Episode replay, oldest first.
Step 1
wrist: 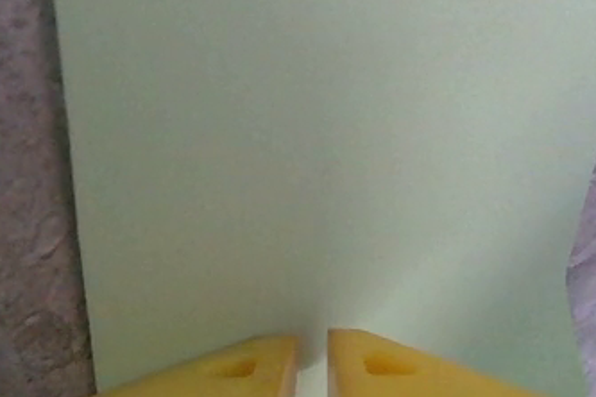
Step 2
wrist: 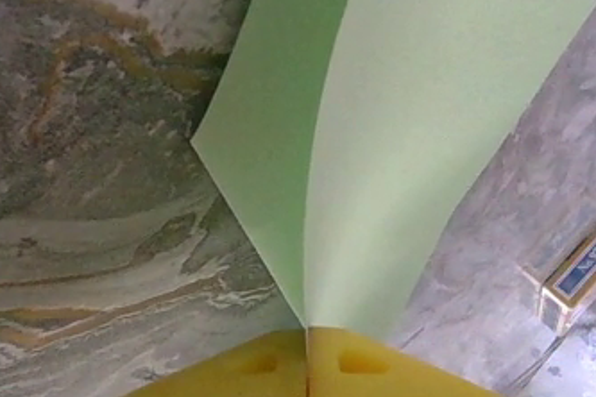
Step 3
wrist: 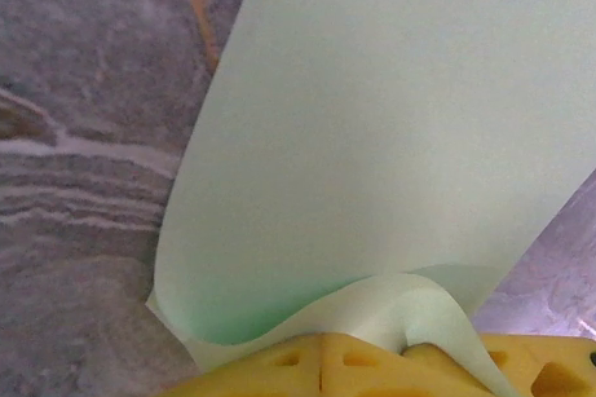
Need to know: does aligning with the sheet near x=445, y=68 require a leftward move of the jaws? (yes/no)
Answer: no
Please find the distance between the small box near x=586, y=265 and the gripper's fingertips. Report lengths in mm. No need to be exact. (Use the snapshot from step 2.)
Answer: 324 mm
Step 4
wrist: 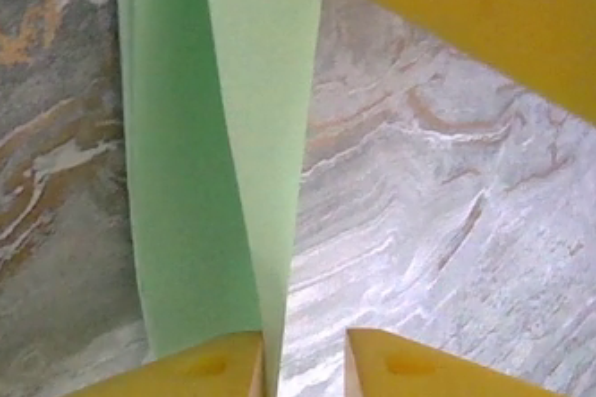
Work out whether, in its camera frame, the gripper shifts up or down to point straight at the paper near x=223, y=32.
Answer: up
